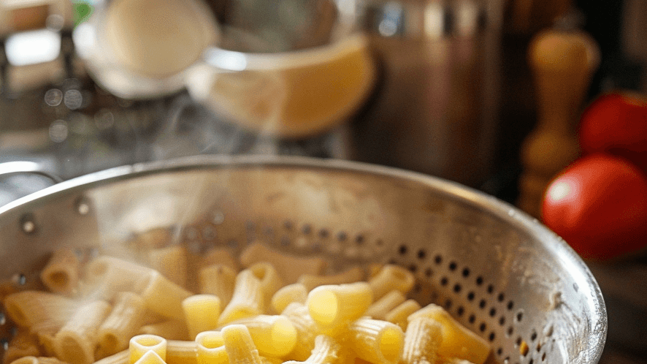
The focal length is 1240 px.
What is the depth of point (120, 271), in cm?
66.8
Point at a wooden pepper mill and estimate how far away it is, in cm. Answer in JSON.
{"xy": [554, 108], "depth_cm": 90.0}
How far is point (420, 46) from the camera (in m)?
0.886
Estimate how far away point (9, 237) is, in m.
0.635
